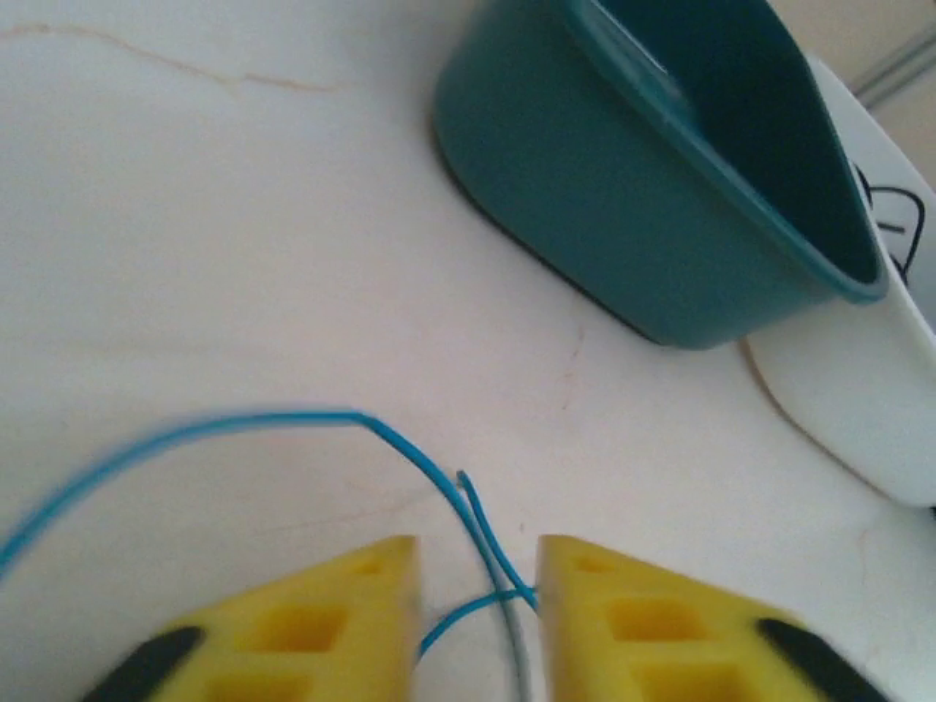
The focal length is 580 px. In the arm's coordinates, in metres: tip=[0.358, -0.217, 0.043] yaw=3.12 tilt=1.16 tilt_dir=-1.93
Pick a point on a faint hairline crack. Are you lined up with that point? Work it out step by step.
Faint hairline crack: pixel (27, 29)
Spot straight below the gripper: (392, 594)
Offset right in the image ≈ -0.097 m
Offset up in the image ≈ 0.099 m
Image right, in the arm's axes = (cos(yaw), sin(yaw)) = (cos(3.12), sin(3.12)) = (-1.000, 0.022)
Image up, in the arm's axes = (-sin(yaw), cos(yaw)) = (-0.022, -1.000)
Move = offset right × image right + offset up × image up = -0.097 × (-1.000, 0.022) + 0.099 × (-0.022, -1.000) = (0.095, -0.101) m
New position = tip + move = (0.358, -0.217) + (0.095, -0.101) = (0.453, -0.318) m
Distance to move = √(0.095² + (-0.101)²) = 0.139 m
Lined up (within 0.02 m)? 0.139 ≥ 0.02, so no
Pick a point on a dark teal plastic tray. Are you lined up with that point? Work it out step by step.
Dark teal plastic tray: pixel (648, 139)
Spot straight below the gripper: (392, 594)
Offset right in the image ≈ 0.028 m
Offset up in the image ≈ 0.096 m
Image right, in the arm's axes = (cos(yaw), sin(yaw)) = (cos(3.12), sin(3.12)) = (-1.000, 0.022)
Image up, in the arm's axes = (-sin(yaw), cos(yaw)) = (-0.022, -1.000)
Move = offset right × image right + offset up × image up = 0.028 × (-1.000, 0.022) + 0.096 × (-0.022, -1.000) = (-0.030, -0.095) m
New position = tip + move = (0.358, -0.217) + (-0.030, -0.095) = (0.328, -0.312) m
Distance to move = √((-0.030)² + (-0.095)²) = 0.100 m
Lined up (within 0.02 m)? 0.100 ≥ 0.02, so no
